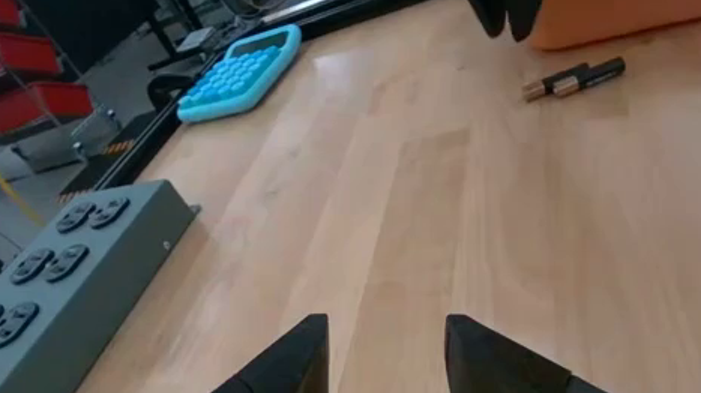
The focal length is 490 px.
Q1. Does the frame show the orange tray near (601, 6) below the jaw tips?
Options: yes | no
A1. no

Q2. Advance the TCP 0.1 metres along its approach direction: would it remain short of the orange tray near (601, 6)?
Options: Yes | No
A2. Yes

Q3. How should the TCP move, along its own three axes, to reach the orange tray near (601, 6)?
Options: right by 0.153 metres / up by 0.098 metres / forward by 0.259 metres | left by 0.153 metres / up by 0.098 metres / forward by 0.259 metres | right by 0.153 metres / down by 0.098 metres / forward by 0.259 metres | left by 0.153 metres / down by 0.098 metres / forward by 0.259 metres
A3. right by 0.153 metres / up by 0.098 metres / forward by 0.259 metres

